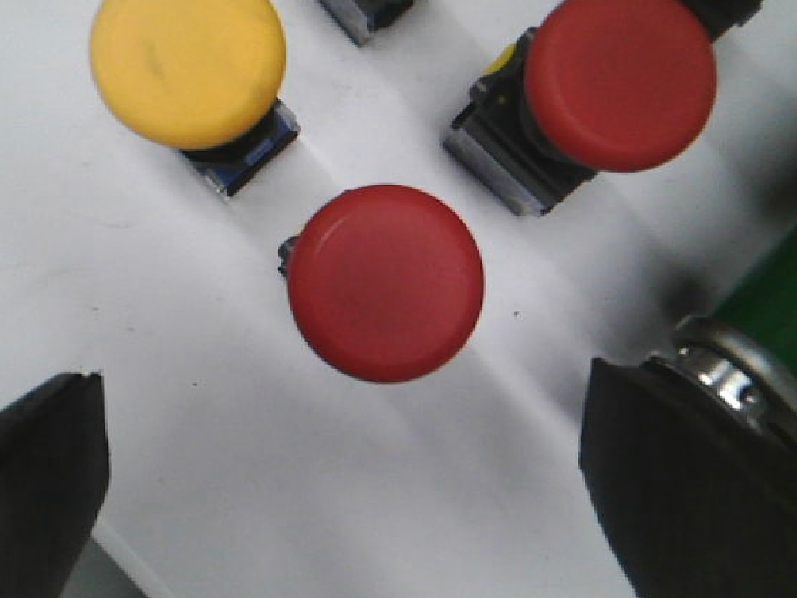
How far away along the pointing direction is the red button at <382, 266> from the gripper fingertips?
2.7 centimetres more.
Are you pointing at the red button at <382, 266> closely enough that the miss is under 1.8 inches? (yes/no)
yes
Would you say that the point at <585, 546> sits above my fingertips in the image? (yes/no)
No.
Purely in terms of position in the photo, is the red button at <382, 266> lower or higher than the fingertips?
The red button at <382, 266> is higher in the photo.
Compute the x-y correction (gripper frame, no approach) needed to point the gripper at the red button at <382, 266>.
Go 0.8 centimetres to the right and 2.4 centimetres up.
